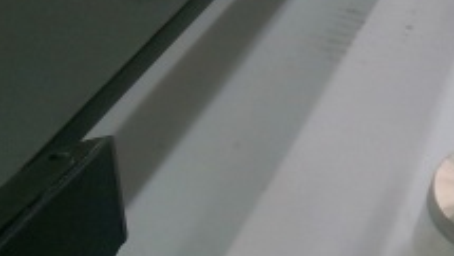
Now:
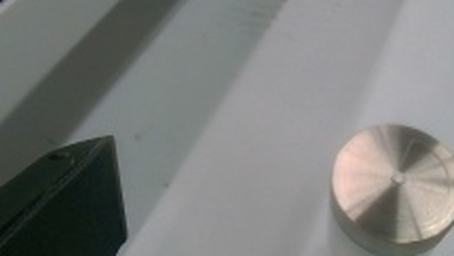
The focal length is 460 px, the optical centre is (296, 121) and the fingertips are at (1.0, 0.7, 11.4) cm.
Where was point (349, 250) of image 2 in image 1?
[438, 246]
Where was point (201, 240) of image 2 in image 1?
[296, 237]
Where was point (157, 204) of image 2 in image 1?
[256, 205]
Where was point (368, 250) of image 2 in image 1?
out of view
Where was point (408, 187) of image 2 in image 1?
out of view
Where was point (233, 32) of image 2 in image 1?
[314, 57]
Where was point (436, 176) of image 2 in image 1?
out of view
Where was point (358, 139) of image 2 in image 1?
out of view
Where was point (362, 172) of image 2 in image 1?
out of view
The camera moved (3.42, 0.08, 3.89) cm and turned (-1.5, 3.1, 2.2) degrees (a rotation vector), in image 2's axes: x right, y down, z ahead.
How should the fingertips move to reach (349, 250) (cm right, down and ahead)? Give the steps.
Match in image 1: (438, 246)
Lens distortion: small
Without the rotation = (438, 246) rotated by (1.5, -3.1, -2.2) degrees = (415, 226)
Shift in x = 415 - 349 = 66 px
Pixels from centre = 415 - 296 = 119 px
Depth = (focal length * move right - pixels from centre * move ahead) / shift = (460 * 3.42 - 119 * 3.89) / 66 = (1573.2 - 462.91) / 66 = 1110.29 / 66 = 16.8 cm
Right of the camera = (x - centre x) * depth / focal length = (349 - 296) * 16.8 / 460 = 1.9 cm
Down from the camera = (y - centre y) * depth / focal length = (250 - 121) * 16.8 / 460 = 4.7 cm
Offset = (right, down, depth) - fingertips = (1.9, 4.7, 16.8) - (1.0, 0.7, 11.4) = (0.9, 4.0, 5.4) cm
Between the fingers? no
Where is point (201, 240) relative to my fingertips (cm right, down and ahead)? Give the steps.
Match in image 1: (296, 237)
Lens distortion: small
Without the rotation = (296, 237) rotated by (1.5, -3.1, -2.2) degrees = (275, 225)
Shift in x = 275 - 201 = 74 px
Pixels from centre = 275 - 296 = -21 px
Depth = (focal length * move right - pixels from centre * move ahead) / shift = (460 * 3.42 - (-21) * 3.89) / 74 = (1573.2 - (-81.69)) / 74 = 1654.89 / 74 = 22.4 cm
Right of the camera = (x - centre x) * depth / focal length = (201 - 296) * 22.4 / 460 = -4.6 cm
Down from the camera = (y - centre y) * depth / focal length = (240 - 121) * 22.4 / 460 = 5.8 cm
Offset = (right, down, depth) - fingertips = (-4.6, 5.8, 22.4) - (1.0, 0.7, 11.4) = (-5.6, 5.1, 11.0) cm
Between the fingers? no
